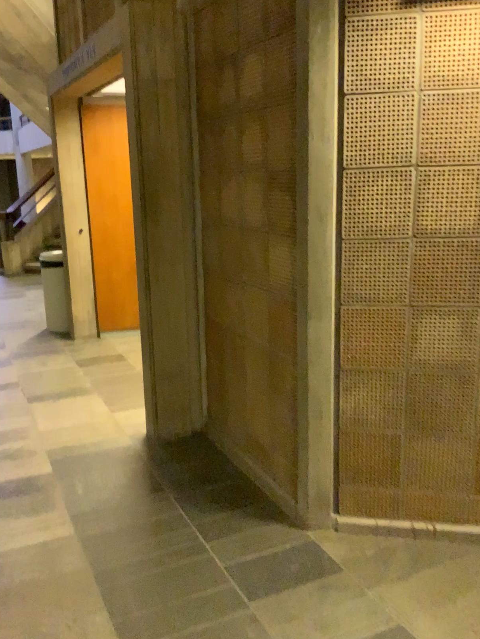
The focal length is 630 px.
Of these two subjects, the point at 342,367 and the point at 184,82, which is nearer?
the point at 342,367

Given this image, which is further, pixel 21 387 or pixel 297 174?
pixel 21 387

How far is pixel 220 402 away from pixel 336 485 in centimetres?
97

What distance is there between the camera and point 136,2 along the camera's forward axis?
3.12 meters

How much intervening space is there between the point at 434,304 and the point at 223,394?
4.42 ft

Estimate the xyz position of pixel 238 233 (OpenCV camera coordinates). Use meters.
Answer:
(-0.01, -0.40, 2.96)

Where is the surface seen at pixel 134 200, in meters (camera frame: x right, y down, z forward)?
(-0.54, -0.61, 3.22)

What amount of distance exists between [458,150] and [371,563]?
5.06 ft

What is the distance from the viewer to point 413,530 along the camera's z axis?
2.56 meters

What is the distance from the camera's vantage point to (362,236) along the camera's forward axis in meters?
2.32

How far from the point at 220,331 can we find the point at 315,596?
1.41 m

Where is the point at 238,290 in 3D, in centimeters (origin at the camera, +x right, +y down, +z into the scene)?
(-1, -14, 302)

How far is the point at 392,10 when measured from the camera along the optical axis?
2.13 meters

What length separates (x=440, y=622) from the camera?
6.93 ft

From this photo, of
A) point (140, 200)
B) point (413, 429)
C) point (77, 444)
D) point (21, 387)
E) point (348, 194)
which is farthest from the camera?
point (21, 387)

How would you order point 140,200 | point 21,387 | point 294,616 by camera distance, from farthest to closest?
1. point 21,387
2. point 140,200
3. point 294,616

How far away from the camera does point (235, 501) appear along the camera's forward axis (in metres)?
2.92

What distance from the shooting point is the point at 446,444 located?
2.45 m

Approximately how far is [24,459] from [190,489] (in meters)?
0.98

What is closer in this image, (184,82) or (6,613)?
(6,613)

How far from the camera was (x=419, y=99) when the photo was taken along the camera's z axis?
2.18 meters

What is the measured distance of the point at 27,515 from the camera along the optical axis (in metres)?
2.82

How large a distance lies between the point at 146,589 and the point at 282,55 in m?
2.04
